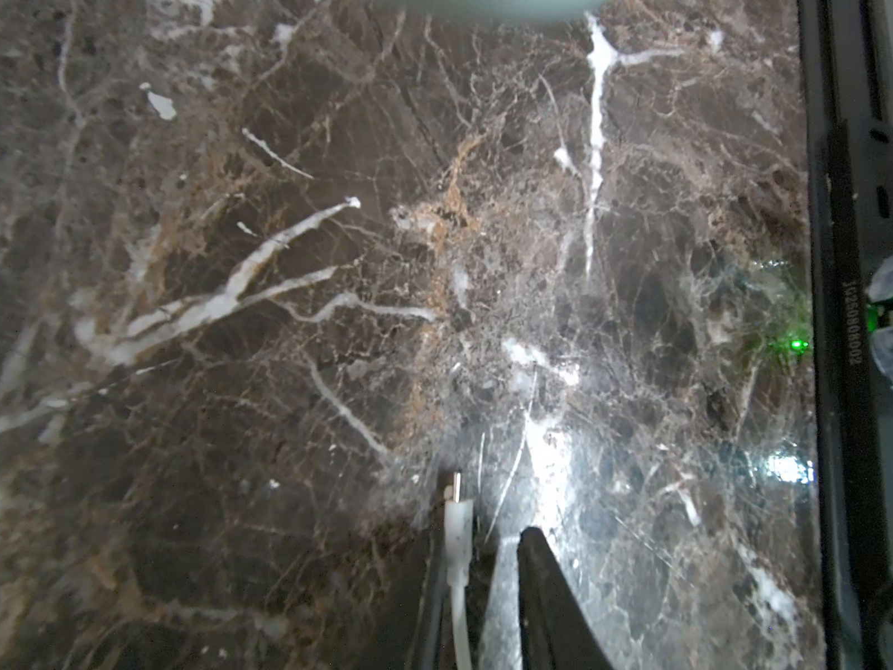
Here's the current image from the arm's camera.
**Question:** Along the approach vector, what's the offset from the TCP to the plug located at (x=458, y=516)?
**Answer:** About 0.4 in

